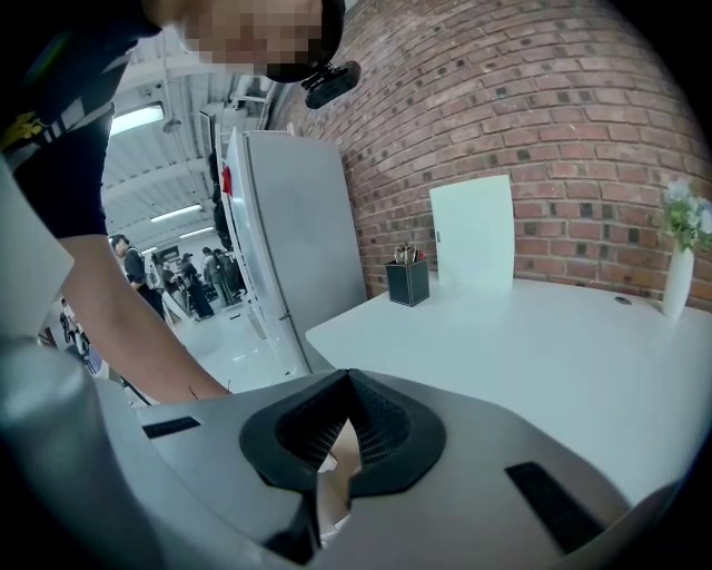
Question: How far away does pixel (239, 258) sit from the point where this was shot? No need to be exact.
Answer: Approx. 99 cm.

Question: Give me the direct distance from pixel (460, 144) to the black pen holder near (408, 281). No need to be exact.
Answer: Approx. 55 cm.

